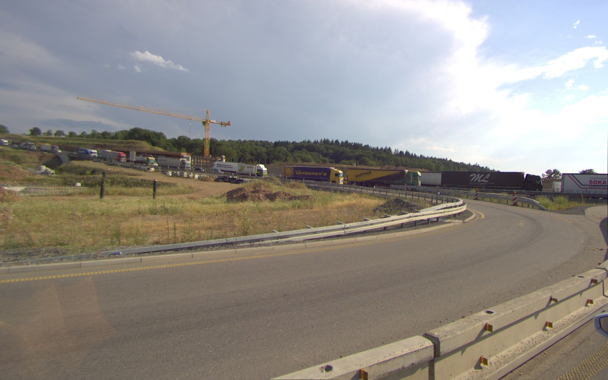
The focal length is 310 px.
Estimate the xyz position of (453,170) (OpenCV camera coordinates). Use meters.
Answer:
(29.24, -4.17, 61.83)

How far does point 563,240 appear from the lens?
10131mm

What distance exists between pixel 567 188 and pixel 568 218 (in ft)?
137

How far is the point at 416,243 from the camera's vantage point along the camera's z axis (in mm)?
9156

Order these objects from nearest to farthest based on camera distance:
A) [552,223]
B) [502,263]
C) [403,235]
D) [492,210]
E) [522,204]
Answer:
[502,263], [403,235], [552,223], [492,210], [522,204]

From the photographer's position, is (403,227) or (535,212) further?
(535,212)

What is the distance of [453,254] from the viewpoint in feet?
25.2

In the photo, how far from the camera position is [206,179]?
233 ft

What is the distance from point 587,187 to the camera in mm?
51294

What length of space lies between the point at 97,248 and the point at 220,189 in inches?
1621

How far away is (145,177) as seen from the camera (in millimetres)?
67793

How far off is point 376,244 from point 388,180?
196ft

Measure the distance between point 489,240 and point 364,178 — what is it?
6296cm

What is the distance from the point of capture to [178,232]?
9.95 meters

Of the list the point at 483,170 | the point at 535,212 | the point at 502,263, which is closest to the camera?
the point at 502,263

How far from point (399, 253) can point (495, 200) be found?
32.8 meters

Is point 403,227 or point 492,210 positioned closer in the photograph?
point 403,227

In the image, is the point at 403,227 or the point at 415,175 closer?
the point at 403,227

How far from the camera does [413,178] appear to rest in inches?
2603

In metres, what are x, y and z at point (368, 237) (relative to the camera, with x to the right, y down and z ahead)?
(2.03, 1.40, 10.14)

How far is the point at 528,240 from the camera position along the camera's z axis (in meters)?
10.0

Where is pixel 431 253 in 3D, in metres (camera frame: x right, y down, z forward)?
(3.11, 1.46, 7.75)

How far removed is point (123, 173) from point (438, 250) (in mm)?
82315
